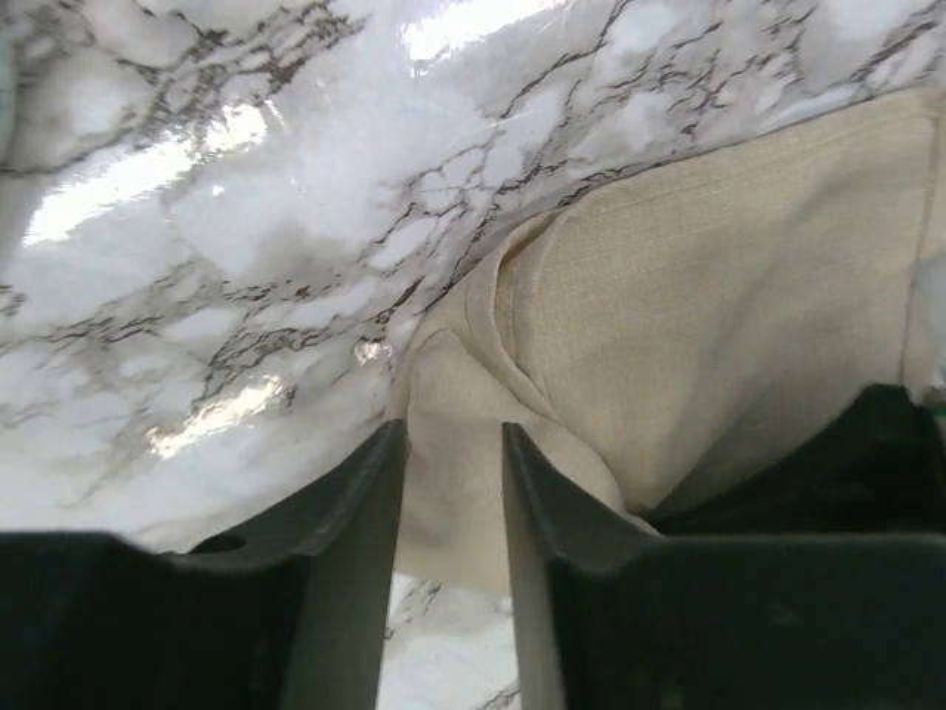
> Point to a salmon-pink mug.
salmon-pink mug not visible
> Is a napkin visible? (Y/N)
Y
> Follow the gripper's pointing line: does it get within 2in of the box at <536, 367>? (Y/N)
not found
